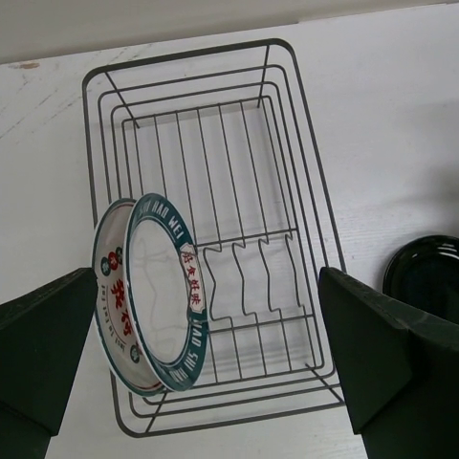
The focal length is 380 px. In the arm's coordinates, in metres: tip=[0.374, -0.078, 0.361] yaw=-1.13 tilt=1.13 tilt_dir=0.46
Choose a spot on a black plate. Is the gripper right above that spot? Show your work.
Black plate: pixel (436, 274)
Going straight down, the gripper lands at: (223, 311)
Offset right in the image ≈ 0.272 m
Offset up in the image ≈ 0.042 m
Image right, in the arm's axes = (cos(yaw), sin(yaw)) = (cos(-1.13), sin(-1.13)) = (0.427, -0.904)
Image up, in the arm's axes = (-sin(yaw), cos(yaw)) = (0.904, 0.427)
Move = offset right · image right + offset up · image up = 0.272 · (0.427, -0.904) + 0.042 · (0.904, 0.427) = (0.154, -0.228) m
Goal = tip + move = (0.374, -0.078) + (0.154, -0.228) = (0.528, -0.306) m
Distance to move = √(0.154² + (-0.228)²) = 0.275 m
Lined up (within 0.02 m)? 0.275 ≥ 0.02, so no
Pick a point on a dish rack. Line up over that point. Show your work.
Dish rack: pixel (204, 128)
Going straight down, the gripper lands at: (223, 311)
Offset right in the image ≈ -0.025 m
Offset up in the image ≈ 0.253 m
Image right, in the arm's axes = (cos(yaw), sin(yaw)) = (cos(-1.13), sin(-1.13)) = (0.427, -0.904)
Image up, in the arm's axes = (-sin(yaw), cos(yaw)) = (0.904, 0.427)
Move = offset right · image right + offset up · image up = -0.025 · (0.427, -0.904) + 0.253 · (0.904, 0.427) = (0.218, 0.131) m
Goal = tip + move = (0.374, -0.078) + (0.218, 0.131) = (0.592, 0.053) m
Distance to move = √(0.218² + 0.131²) = 0.254 m
Lined up before moving (within 0.02 m)? 0.254 ≥ 0.02, so no
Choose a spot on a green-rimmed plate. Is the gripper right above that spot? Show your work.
Green-rimmed plate: pixel (163, 282)
Going straight down, the gripper lands at: (223, 311)
Offset right in the image ≈ -0.071 m
Offset up in the image ≈ 0.034 m
Image right, in the arm's axes = (cos(yaw), sin(yaw)) = (cos(-1.13), sin(-1.13)) = (0.427, -0.904)
Image up, in the arm's axes = (-sin(yaw), cos(yaw)) = (0.904, 0.427)
Move = offset right · image right + offset up · image up = -0.071 · (0.427, -0.904) + 0.034 · (0.904, 0.427) = (0.000, 0.079) m
Goal = tip + move = (0.374, -0.078) + (0.000, 0.079) = (0.374, 0.001) m
Distance to move = √(0.000² + 0.079²) = 0.079 m
Lined up (within 0.02 m)? 0.079 ≥ 0.02, so no
